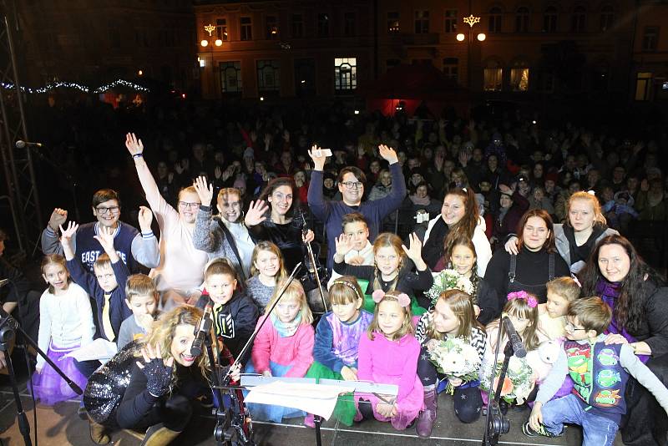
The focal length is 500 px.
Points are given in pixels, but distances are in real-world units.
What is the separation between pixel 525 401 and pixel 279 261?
210cm

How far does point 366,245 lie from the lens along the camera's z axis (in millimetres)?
4426

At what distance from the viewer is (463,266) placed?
3963 millimetres

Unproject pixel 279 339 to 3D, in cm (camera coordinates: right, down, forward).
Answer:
(-40, 86, 368)

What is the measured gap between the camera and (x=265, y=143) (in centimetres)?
1116

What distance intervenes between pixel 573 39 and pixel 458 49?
20.8ft

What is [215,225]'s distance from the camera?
4.27 meters

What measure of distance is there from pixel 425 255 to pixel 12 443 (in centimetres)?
348

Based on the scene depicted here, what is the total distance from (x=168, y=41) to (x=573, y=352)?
126 ft

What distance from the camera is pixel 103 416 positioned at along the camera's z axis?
3.15m

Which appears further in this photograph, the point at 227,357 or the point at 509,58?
the point at 509,58

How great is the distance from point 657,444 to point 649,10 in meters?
32.0

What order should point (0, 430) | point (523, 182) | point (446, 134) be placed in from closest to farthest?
1. point (0, 430)
2. point (523, 182)
3. point (446, 134)

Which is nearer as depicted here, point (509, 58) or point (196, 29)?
point (509, 58)

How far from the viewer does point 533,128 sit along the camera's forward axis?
12.5 meters

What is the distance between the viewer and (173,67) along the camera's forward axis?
36.4 meters

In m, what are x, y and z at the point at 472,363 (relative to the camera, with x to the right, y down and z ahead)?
(0.91, 0.93, 3.29)

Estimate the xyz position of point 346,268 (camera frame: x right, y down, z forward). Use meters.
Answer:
(0.11, 0.40, 4.38)

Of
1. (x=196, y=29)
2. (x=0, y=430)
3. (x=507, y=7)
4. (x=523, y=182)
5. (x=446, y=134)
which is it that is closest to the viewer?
(x=0, y=430)

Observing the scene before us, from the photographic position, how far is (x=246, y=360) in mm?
3701

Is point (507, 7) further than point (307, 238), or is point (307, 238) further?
point (507, 7)

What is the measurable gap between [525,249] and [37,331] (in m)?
4.22

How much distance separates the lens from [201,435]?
3467 millimetres
